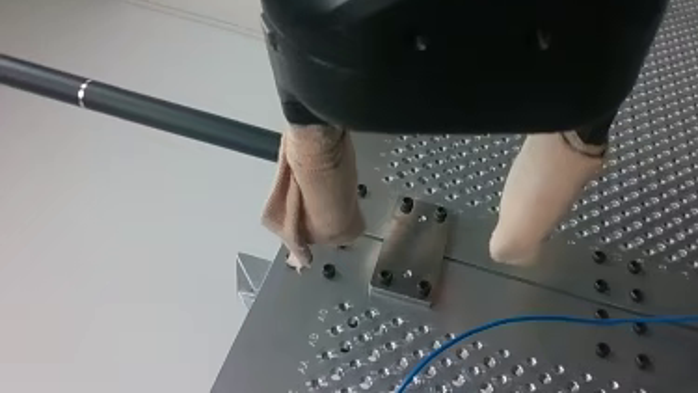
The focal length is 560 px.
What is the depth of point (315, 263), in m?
0.435
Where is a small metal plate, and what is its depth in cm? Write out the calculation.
Pixel: (406, 276)
Edges: (383, 242), (442, 259)
Size in pixels = sqrt((442 - 383)**2 + (259 - 242)**2) = 61 px
Real size ~ 4.9 cm
Depth = focal length * real size / size in pixels = 560 * 4.9 / 61 = 45.0 cm
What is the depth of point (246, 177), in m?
1.429
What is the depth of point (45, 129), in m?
1.437
